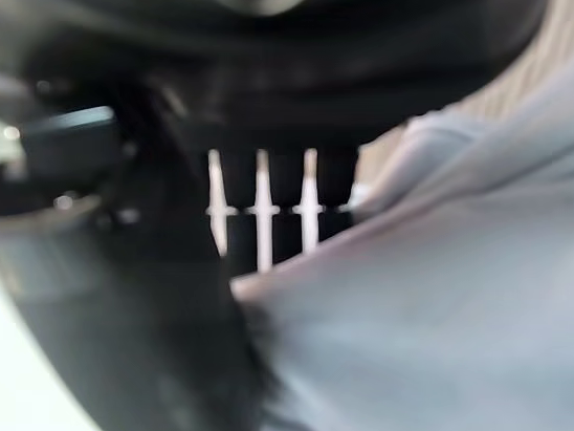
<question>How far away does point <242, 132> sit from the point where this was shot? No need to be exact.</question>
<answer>9 centimeters.</answer>
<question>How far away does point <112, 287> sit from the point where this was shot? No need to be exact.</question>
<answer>6 centimeters.</answer>
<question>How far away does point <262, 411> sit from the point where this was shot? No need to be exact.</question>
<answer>9 centimeters.</answer>
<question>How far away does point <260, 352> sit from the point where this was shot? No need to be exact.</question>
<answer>8 centimeters.</answer>
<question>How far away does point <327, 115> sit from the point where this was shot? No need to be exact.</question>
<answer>7 centimeters.</answer>
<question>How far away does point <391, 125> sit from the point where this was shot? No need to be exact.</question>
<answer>7 centimeters.</answer>
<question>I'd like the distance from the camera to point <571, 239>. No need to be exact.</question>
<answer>8 centimeters.</answer>
